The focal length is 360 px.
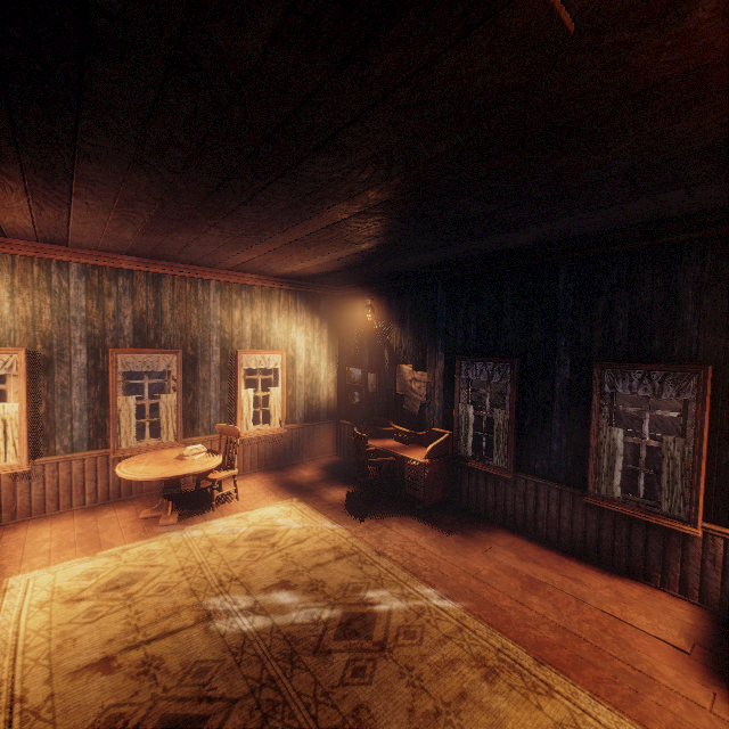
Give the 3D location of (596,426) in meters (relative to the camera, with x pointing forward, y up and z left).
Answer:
(4.39, -0.75, -2.79)

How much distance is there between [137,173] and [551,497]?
5.77 meters

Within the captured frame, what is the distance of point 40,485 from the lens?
529 cm

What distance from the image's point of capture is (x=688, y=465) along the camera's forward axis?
3764mm

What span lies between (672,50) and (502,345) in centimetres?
397

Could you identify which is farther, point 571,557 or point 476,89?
point 571,557

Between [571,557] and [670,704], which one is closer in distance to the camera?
[670,704]

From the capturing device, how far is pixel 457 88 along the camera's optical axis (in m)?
1.91

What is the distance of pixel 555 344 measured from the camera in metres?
4.82

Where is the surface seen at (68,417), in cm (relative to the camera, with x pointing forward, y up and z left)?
(549, -80, 445)

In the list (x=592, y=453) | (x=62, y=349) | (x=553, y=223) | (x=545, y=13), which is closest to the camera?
(x=545, y=13)

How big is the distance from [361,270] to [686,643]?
6.05 meters

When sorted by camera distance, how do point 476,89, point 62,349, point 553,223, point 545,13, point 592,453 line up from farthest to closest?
1. point 62,349
2. point 592,453
3. point 553,223
4. point 476,89
5. point 545,13

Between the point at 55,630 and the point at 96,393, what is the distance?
3.45m

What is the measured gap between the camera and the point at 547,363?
16.1 feet

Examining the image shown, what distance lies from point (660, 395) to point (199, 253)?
246 inches

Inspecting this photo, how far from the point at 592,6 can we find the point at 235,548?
5.42 m

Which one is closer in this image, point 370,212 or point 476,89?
point 476,89

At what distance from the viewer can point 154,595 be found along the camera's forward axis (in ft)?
12.0

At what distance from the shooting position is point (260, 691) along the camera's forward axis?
2.66 meters

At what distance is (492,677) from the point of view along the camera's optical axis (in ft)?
9.28

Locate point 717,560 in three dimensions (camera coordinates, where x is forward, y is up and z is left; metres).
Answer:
(3.62, -1.95, -3.51)

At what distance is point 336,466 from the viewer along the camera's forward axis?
25.8ft
